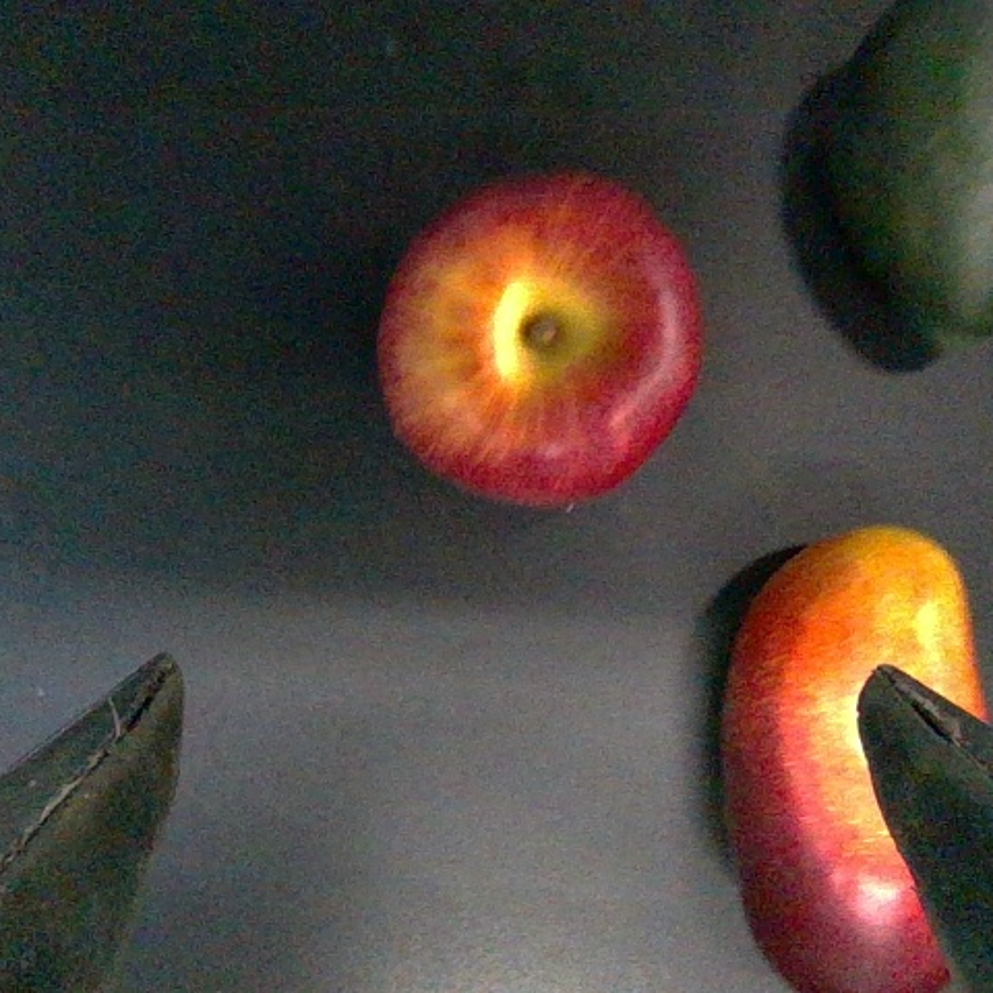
Which way to the long red-orange fruit @ (836, 747) from the tool tip, left or right?
right
How far would the fingers have to move in a straight line to touch the dark green fruit @ (960, 168) (cm)? Roughly is fine. Leave out the unit.
19
Gripper-to-apple alignment offset, please. Use cm. Roughly is fine.
right 1, then up 1
